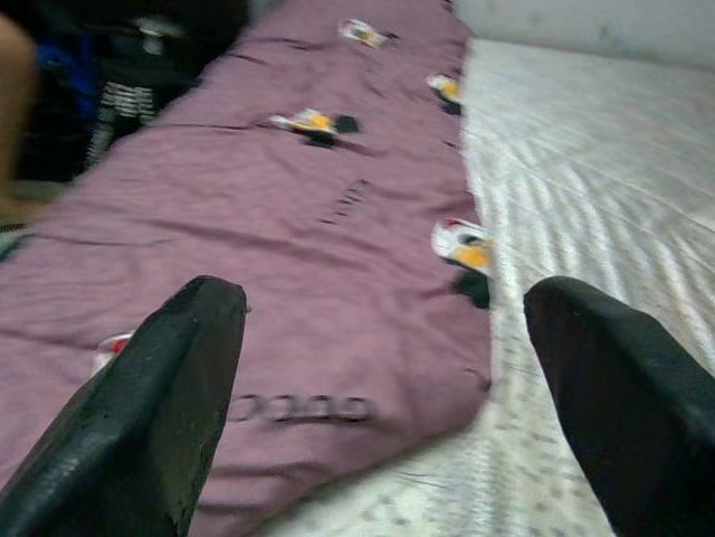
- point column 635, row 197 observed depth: 66.5 centimetres
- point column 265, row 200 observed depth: 54.7 centimetres
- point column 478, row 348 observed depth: 40.8 centimetres
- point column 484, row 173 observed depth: 67.8 centimetres
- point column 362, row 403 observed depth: 29.2 centimetres
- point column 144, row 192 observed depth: 54.2 centimetres
